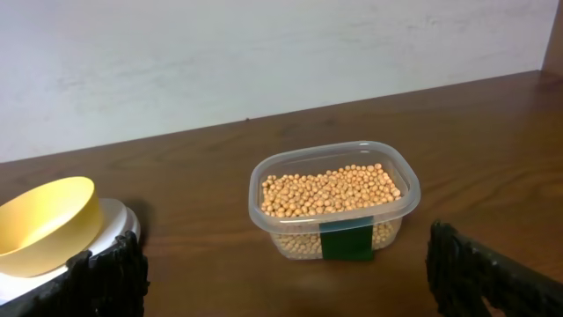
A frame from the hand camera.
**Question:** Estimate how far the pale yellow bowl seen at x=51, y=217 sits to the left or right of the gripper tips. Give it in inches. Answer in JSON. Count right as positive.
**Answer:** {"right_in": -11}

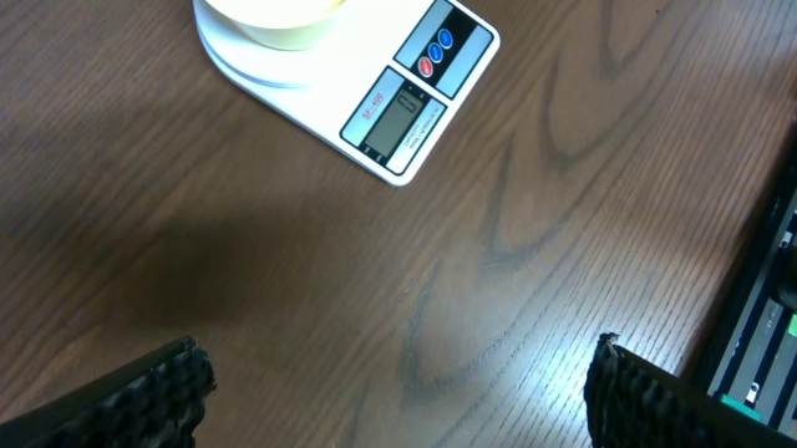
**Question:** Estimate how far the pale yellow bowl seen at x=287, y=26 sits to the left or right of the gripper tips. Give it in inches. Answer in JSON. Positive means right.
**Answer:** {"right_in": -3}

